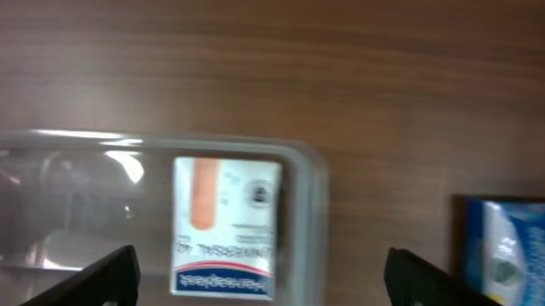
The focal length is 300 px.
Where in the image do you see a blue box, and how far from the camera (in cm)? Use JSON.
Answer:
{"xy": [515, 254], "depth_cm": 23.7}

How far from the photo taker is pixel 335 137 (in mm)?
270

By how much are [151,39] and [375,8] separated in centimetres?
20.9

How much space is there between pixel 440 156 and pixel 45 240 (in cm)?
37.0

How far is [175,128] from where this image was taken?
0.270m

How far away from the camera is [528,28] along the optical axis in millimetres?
270

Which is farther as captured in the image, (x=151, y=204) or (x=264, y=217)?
(x=151, y=204)

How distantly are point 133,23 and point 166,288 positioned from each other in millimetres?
247

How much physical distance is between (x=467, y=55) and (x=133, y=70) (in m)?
0.307

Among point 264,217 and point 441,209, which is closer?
point 264,217

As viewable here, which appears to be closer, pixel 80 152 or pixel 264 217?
pixel 264 217

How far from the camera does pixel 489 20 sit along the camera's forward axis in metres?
0.270

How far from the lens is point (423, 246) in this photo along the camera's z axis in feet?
0.877

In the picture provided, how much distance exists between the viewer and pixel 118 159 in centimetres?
27.0

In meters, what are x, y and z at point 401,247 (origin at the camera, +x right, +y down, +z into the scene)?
(0.117, 0.086, 0.267)

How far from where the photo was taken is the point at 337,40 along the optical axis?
10.67 inches

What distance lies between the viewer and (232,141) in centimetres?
27.0

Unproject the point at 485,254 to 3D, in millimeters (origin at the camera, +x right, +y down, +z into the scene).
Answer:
(176, 84, 245)
